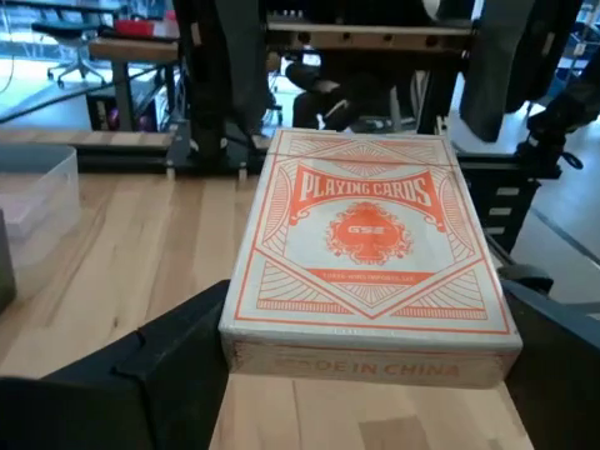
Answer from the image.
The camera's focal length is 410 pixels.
Query: What depth would a depth sensor at the camera report for the orange-backed card box at <366, 299>? Give it in cm. Digits only.
Result: 9
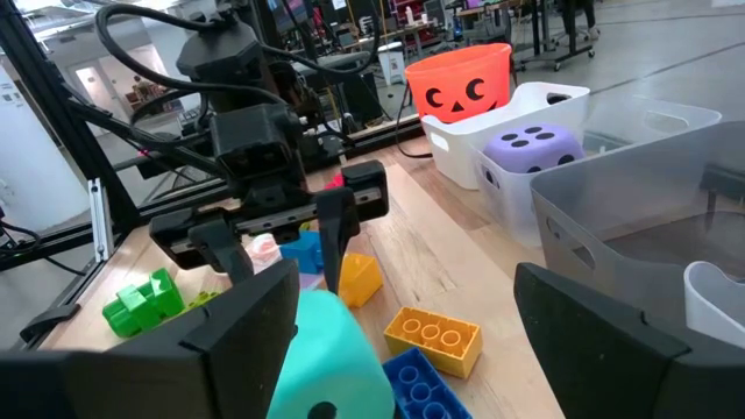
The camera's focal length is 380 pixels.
Query: What depth would a depth sensor at the camera report for the die at <537, 147>? Give it in cm. Digits only.
Result: 36
